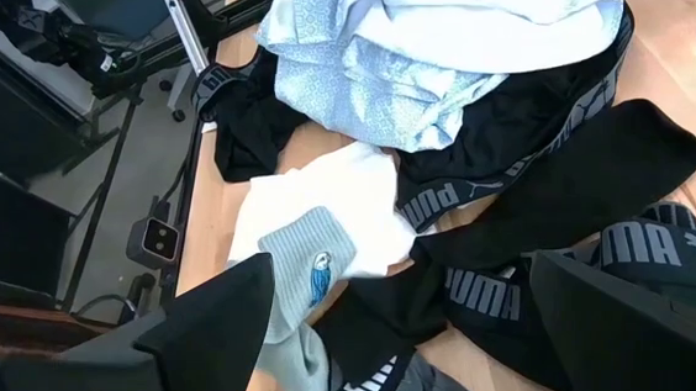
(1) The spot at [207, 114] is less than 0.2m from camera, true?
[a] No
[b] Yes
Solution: a
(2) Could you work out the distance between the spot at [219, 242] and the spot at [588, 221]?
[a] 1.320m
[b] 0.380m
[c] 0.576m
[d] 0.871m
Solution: b
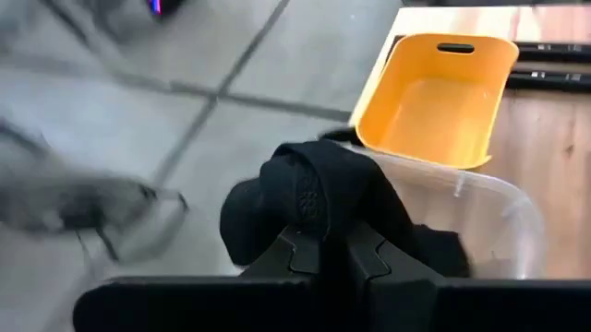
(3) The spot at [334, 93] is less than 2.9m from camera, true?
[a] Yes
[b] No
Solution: a
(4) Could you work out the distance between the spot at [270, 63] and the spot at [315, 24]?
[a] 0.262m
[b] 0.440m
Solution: b
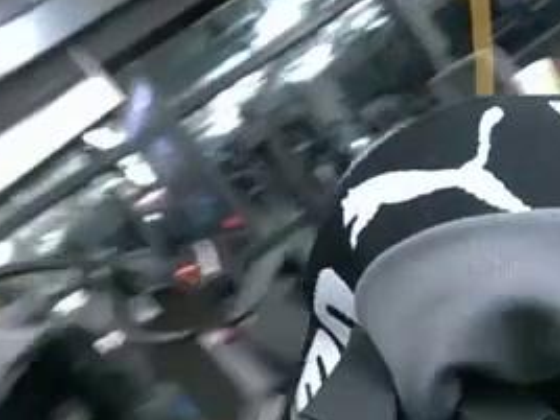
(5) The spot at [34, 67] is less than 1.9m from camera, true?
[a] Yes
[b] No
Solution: b
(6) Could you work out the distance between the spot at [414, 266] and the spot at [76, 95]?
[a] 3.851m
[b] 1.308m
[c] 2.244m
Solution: a
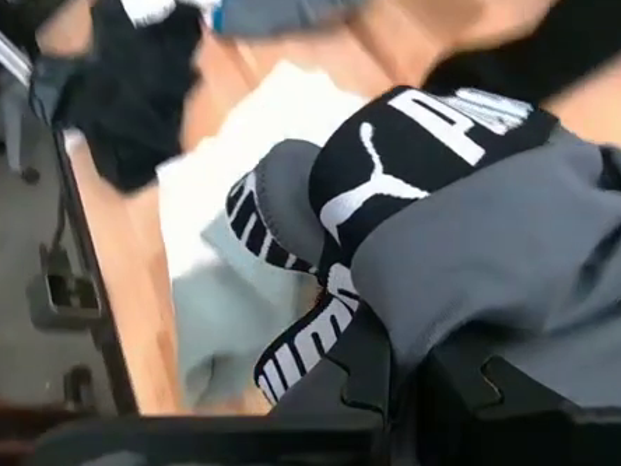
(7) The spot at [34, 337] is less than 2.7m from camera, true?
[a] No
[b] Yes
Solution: b
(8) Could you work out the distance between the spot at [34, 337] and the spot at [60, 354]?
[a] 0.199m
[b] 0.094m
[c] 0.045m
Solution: a
